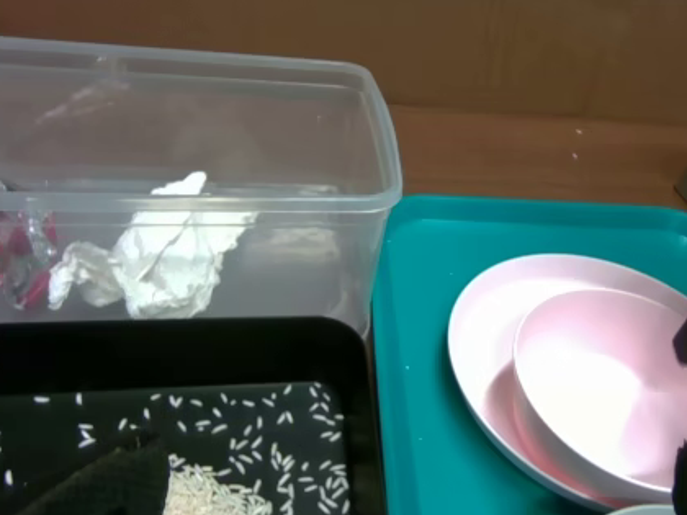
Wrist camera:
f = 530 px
Give the distance from the end effector fingertips to the round plate near (529, 278). A rough figure will do.
28cm
What lateral offset do the fingertips have to make up to be aligned with the white tissue? A rough figure will do.
left 13cm
How far does the arm still need to advance before the fingertips are even with the white tissue? A rough figure will do.
16cm
